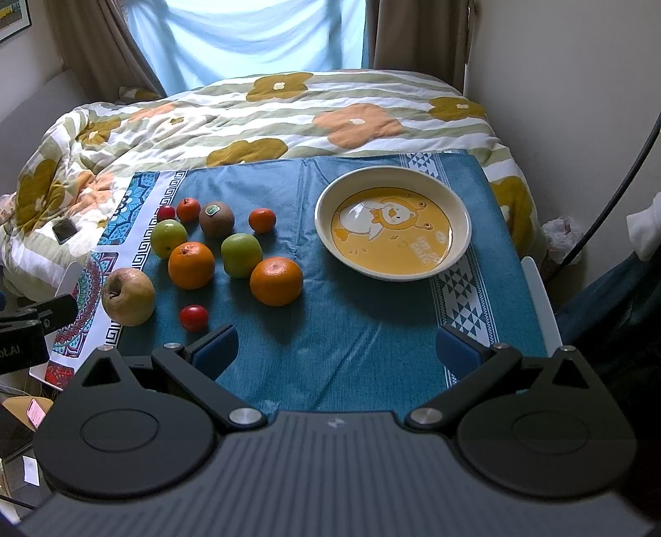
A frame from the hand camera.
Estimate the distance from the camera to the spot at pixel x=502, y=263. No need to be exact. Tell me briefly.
0.36 meters from the camera.
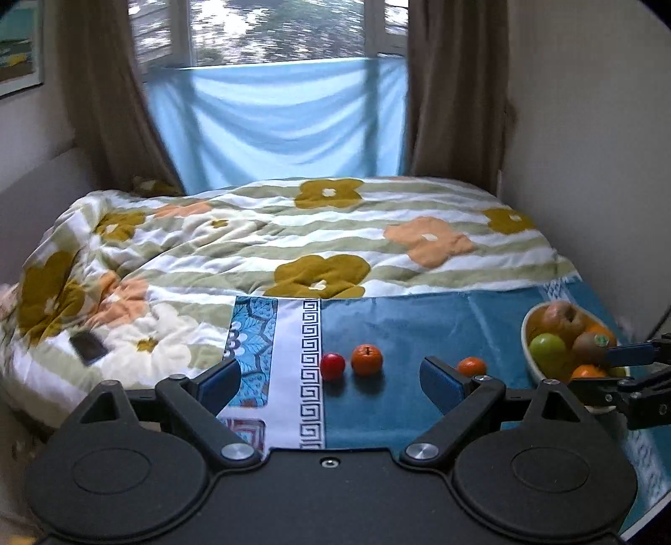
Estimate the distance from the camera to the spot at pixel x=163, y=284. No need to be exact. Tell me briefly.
0.84 meters from the camera.
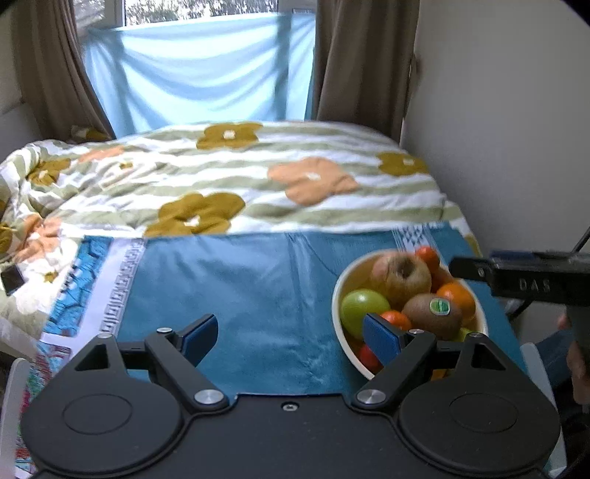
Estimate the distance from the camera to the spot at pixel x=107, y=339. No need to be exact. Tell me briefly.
0.08 meters from the camera.
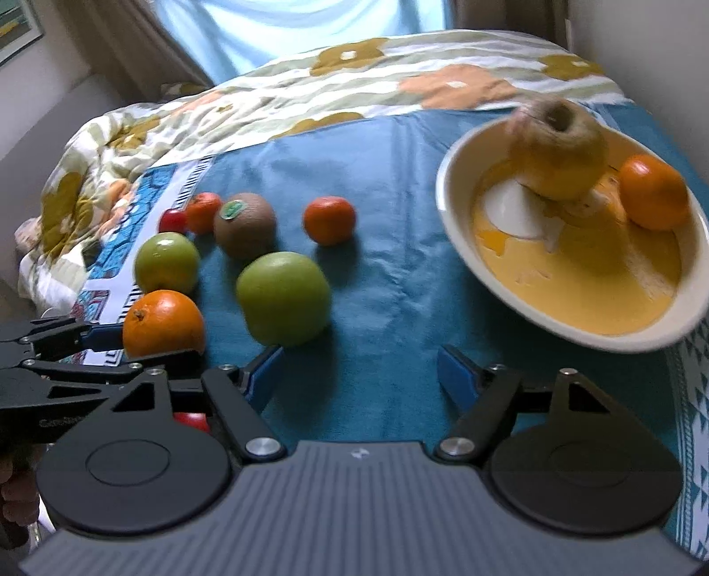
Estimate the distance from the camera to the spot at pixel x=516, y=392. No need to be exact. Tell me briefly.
0.08 meters from the camera.
